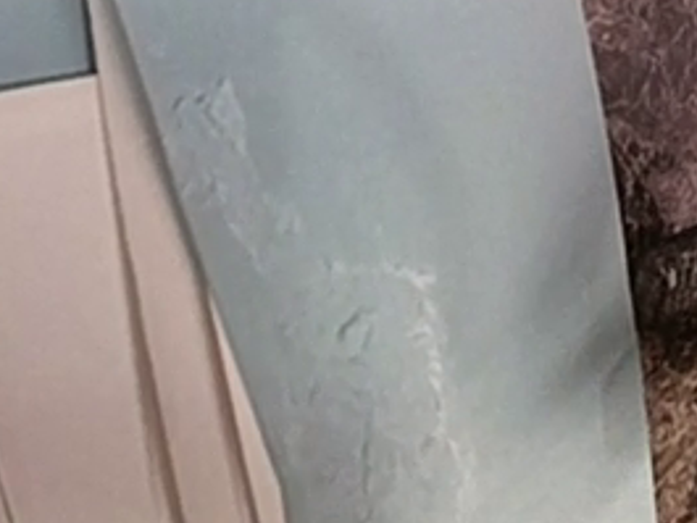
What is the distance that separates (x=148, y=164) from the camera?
0.10 meters

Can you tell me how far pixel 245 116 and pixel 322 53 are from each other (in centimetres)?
1.5

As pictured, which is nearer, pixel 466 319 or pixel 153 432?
pixel 153 432

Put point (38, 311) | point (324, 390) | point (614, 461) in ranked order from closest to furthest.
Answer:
point (38, 311)
point (324, 390)
point (614, 461)

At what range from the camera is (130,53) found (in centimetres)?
9.9

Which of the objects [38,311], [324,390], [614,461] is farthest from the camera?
[614,461]

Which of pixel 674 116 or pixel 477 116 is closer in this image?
pixel 477 116

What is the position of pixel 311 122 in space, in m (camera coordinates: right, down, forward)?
(-0.005, -0.018, 0.115)

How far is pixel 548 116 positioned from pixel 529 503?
6.3 centimetres

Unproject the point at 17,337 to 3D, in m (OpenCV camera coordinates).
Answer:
(-0.036, 0.008, 0.093)

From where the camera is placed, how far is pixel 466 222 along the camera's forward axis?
0.13 metres

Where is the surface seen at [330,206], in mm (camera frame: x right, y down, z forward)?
(-2, -7, 117)

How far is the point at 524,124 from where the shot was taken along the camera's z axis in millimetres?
141

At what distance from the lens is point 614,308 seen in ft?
0.51

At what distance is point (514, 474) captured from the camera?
138mm

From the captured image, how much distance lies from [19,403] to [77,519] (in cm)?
1.5

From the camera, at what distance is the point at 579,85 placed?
0.15 metres

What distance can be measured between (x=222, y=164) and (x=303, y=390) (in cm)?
3.0

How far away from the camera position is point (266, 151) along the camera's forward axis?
11.1 centimetres

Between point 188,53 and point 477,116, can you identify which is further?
point 477,116

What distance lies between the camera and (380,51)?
0.401 ft

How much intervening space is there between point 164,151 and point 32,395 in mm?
31

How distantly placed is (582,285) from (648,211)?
0.090 feet
